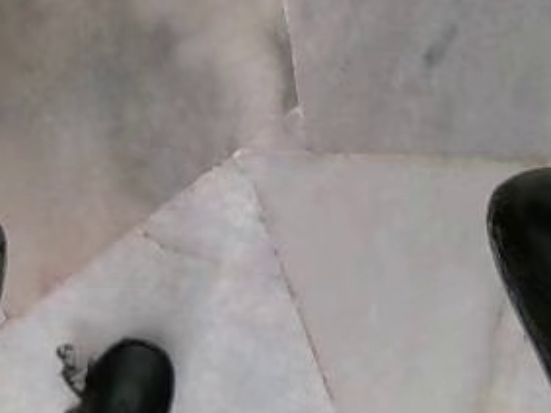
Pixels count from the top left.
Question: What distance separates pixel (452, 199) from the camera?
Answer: approx. 65.9 cm

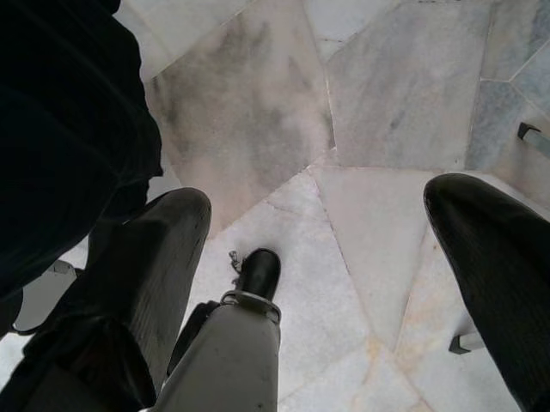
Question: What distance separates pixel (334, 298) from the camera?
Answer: approx. 64.3 cm

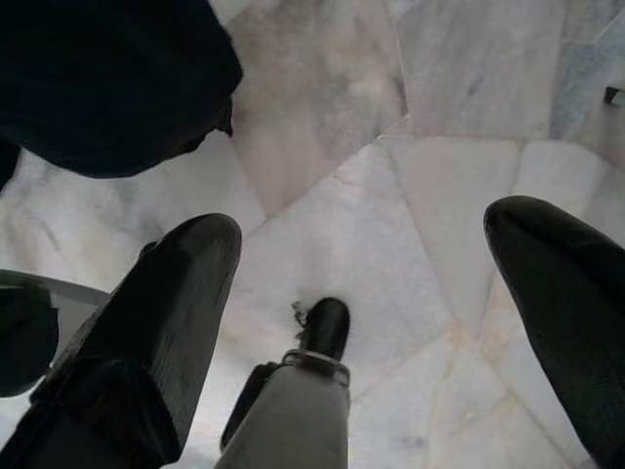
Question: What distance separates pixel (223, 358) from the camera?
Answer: approx. 65.6 cm

